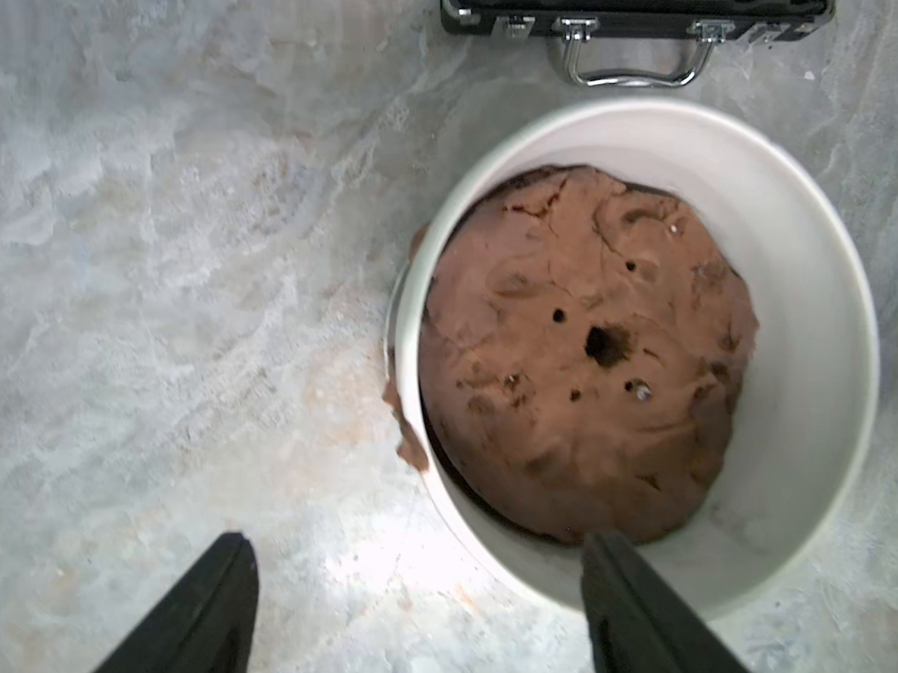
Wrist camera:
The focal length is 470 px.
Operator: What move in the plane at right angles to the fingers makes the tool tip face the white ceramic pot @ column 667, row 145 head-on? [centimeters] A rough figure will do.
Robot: The planar move that aligns the end effector with the white ceramic pot @ column 667, row 145 is 12 cm to the right and 4 cm up.
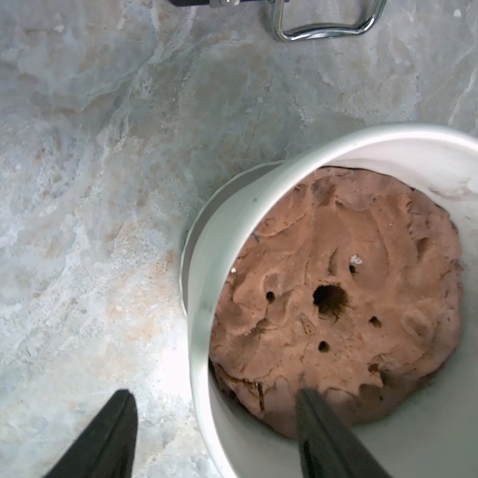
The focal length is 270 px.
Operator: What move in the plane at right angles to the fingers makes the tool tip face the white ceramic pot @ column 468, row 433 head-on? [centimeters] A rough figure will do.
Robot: The planar move that aligns the end effector with the white ceramic pot @ column 468, row 433 is 15 cm to the right and 8 cm down.
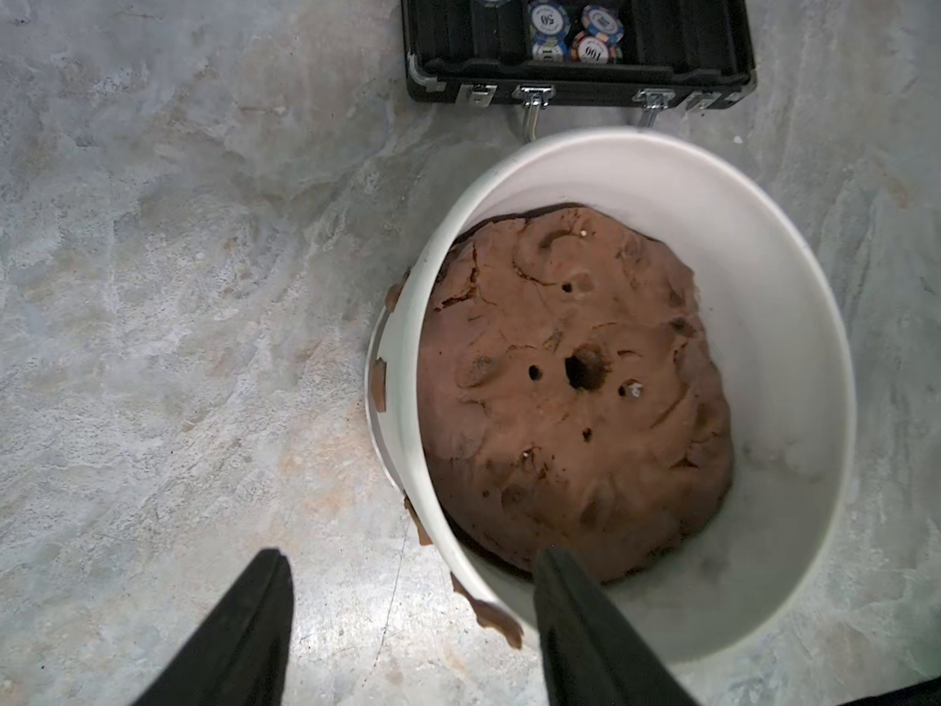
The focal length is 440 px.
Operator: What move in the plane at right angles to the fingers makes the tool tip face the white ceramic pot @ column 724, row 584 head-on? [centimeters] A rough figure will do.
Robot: The planar move that aligns the end effector with the white ceramic pot @ column 724, row 584 is 13 cm to the right and 9 cm down.
